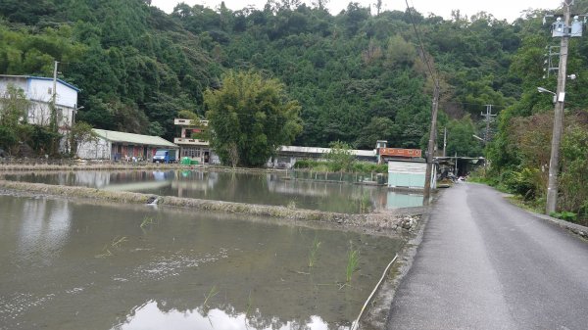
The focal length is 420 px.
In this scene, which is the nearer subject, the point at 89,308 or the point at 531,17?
the point at 89,308

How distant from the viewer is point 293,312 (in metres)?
5.16

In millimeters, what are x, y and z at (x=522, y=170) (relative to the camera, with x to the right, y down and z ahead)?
(10795, 277, 19938)

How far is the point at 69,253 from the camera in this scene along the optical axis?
7246mm

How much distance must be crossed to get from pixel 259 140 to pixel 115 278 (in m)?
38.5

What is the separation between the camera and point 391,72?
243 feet

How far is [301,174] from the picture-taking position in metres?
34.9

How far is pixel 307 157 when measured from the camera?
59656mm

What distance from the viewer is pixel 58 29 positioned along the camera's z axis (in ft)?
172

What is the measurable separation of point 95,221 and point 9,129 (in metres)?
20.7

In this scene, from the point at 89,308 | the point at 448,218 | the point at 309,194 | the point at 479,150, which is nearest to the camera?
the point at 89,308

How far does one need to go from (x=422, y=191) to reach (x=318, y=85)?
176 feet

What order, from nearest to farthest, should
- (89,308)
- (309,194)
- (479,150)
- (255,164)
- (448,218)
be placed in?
(89,308) → (448,218) → (309,194) → (255,164) → (479,150)

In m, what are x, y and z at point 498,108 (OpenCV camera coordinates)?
(28.55, -7.94, 59.06)

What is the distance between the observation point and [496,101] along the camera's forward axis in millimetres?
60281

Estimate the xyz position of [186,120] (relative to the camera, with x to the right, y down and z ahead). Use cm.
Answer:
(-1463, -601, 5762)

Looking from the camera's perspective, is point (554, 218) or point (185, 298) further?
point (554, 218)

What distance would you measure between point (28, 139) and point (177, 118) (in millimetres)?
30109

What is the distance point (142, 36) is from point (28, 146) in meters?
39.0

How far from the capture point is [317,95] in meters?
73.6

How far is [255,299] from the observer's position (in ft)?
18.1

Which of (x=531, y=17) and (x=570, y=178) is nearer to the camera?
(x=570, y=178)

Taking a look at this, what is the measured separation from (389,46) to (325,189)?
59.2 m
